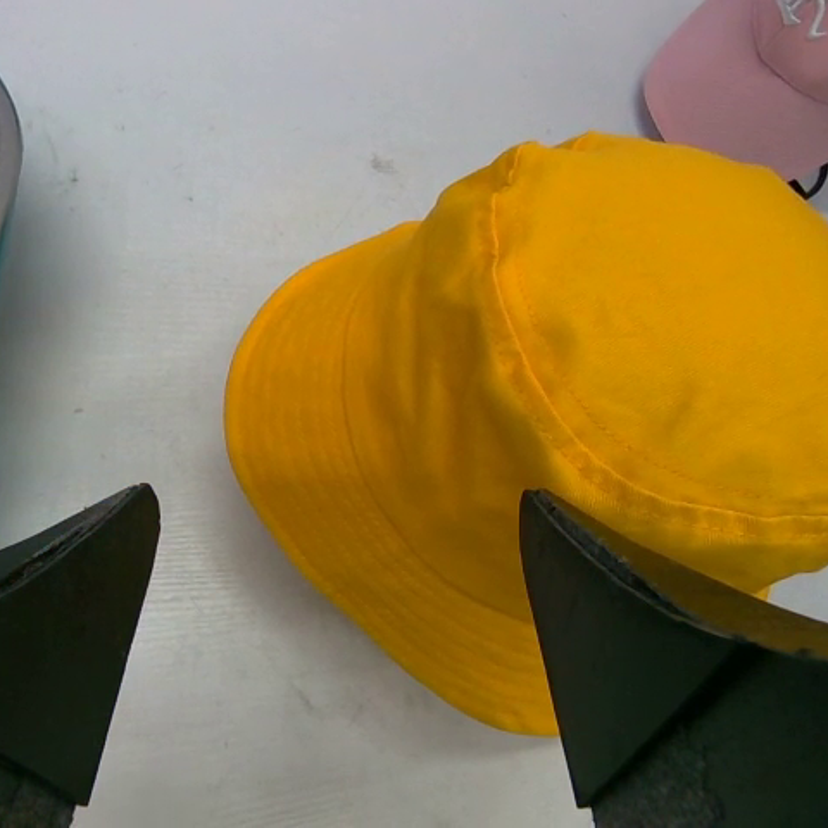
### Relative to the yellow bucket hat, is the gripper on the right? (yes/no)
no

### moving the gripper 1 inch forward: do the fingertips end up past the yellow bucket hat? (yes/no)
no

